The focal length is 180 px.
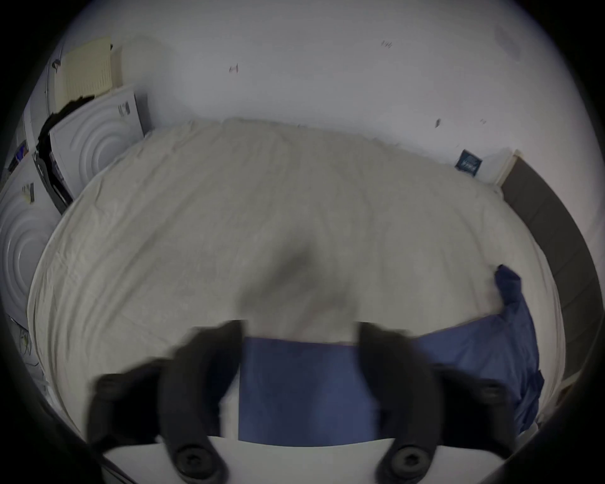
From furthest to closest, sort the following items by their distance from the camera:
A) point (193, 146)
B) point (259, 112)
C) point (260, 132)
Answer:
point (259, 112) → point (260, 132) → point (193, 146)

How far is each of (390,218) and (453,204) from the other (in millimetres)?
282

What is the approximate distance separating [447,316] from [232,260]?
30.9 centimetres

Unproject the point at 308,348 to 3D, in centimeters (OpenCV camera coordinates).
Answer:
(0.6, 10.9, 16.3)

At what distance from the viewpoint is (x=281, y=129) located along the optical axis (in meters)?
0.56

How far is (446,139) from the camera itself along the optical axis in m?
0.61

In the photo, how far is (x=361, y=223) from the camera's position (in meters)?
0.28

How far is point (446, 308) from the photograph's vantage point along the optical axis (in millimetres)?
196

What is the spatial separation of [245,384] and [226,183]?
1.057 ft

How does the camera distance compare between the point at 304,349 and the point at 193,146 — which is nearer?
the point at 304,349

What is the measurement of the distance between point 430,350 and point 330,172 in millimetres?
374

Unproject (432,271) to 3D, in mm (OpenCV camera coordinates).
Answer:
(204, 45, 233)

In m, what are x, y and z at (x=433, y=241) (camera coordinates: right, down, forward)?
(0.239, -0.002, 0.273)

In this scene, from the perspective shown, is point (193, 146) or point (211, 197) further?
point (193, 146)

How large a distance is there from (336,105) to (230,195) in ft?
2.21

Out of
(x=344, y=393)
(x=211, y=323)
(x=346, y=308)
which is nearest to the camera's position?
(x=344, y=393)

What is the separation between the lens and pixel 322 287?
20.3cm

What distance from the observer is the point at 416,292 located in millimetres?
208

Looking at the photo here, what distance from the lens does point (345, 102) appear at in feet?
2.00

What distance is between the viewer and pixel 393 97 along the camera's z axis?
0.54 metres

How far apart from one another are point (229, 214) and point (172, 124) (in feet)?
3.37

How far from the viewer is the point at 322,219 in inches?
10.73

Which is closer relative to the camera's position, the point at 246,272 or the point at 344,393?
the point at 344,393
